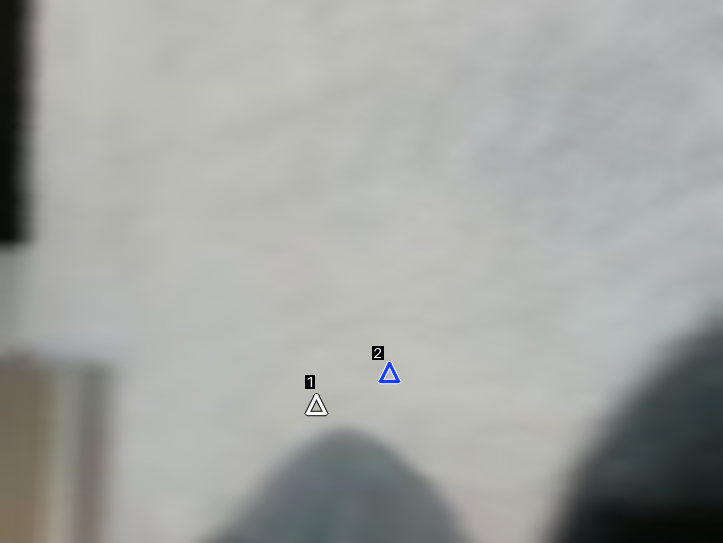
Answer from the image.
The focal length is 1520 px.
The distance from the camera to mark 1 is 0.361 m.
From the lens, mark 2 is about 0.335 m away.
